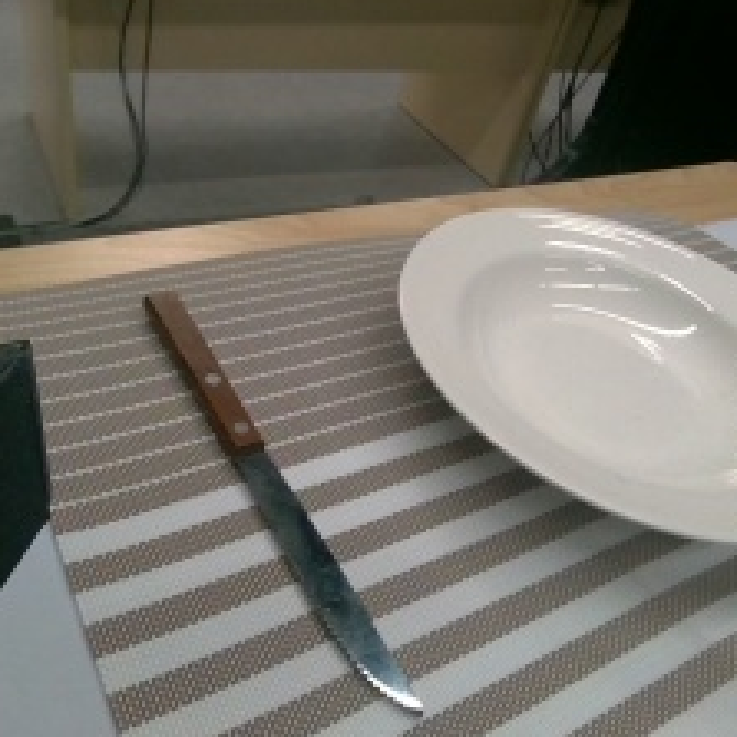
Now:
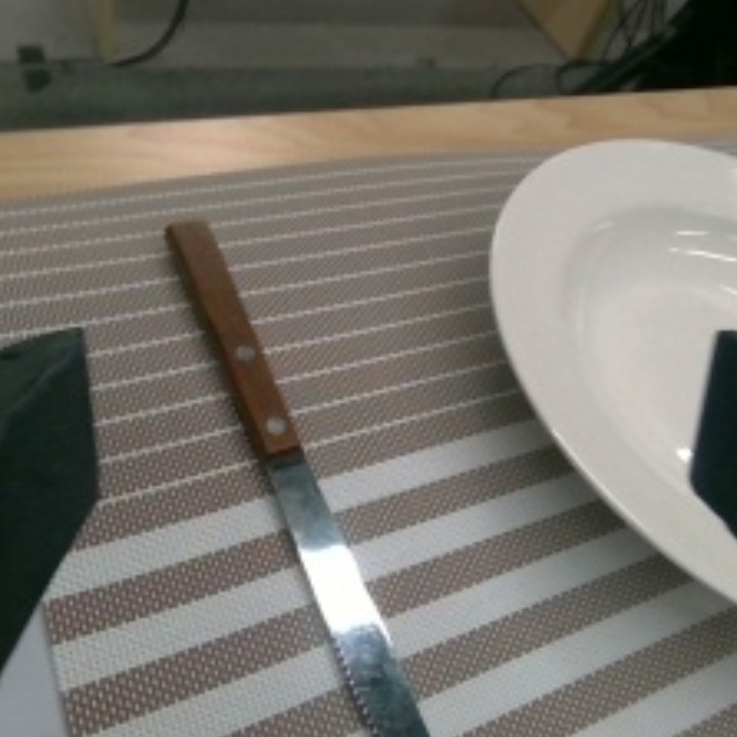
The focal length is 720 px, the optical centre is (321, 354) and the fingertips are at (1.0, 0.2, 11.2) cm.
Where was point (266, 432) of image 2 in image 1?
[234, 433]
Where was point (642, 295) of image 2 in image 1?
[526, 321]
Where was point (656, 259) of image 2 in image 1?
[532, 293]
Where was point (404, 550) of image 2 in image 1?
[354, 514]
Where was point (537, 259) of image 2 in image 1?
[437, 298]
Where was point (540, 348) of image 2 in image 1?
[449, 362]
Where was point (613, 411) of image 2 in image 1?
[512, 403]
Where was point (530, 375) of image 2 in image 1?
[443, 382]
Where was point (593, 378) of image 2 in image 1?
[493, 379]
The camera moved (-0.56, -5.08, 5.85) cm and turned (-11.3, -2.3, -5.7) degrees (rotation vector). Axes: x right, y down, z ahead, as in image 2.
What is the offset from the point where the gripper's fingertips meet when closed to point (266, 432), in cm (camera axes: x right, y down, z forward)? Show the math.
In image 1: (234, 433)
Lens distortion: small
With the camera's turn undone = (234, 433) rotated by (11.3, 2.3, 5.7) degrees = (263, 283)
Parallax in y = 283 - 432 = -149 px
Pixels from centre = 283 - 354 = -71 px
Depth = (focal length * move down - pixels from centre * move ahead) / parallax = (720 * (-5.08) - (-71) * 5.85) / (-149) = (-3657.6 - (-415.35)) / (-149) = -3242.25 / (-149) = 21.8 cm
Right of the camera = (x - centre x) * depth / focal length = (266 - 321) * 21.8 / 720 = -1.7 cm
Down from the camera = (y - centre y) * depth / focal length = (432 - 354) * 21.8 / 720 = 2.4 cm
From the fingertips = (right, down, depth) - fingertips = (-1.7, 2.4, 21.8) - (1.0, 0.2, 11.2) = (-2.7, 2.2, 10.6) cm
Would the fingertips close on that exact spot? no
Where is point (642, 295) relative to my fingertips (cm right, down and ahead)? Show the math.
In image 1: (526, 321)
Lens distortion: small
With the camera's turn undone = (526, 321) rotated by (11.3, 2.3, 5.7) degrees = (573, 198)
Parallax in y = 198 - 295 = -97 px
Pixels from centre = 198 - 354 = -156 px
Depth = (focal length * move down - pixels from centre * move ahead) / parallax = (720 * (-5.08) - (-156) * 5.85) / (-97) = (-3657.6 - (-912.6)) / (-97) = -2745 / (-97) = 28.3 cm
Right of the camera = (x - centre x) * depth / focal length = (642 - 321) * 28.3 / 720 = 12.6 cm
Down from the camera = (y - centre y) * depth / focal length = (295 - 354) * 28.3 / 720 = -2.3 cm
From the fingertips = (right, down, depth) - fingertips = (12.6, -2.3, 28.3) - (1.0, 0.2, 11.2) = (11.6, -2.5, 17.1) cm
Would the fingertips close on that exact spot? no
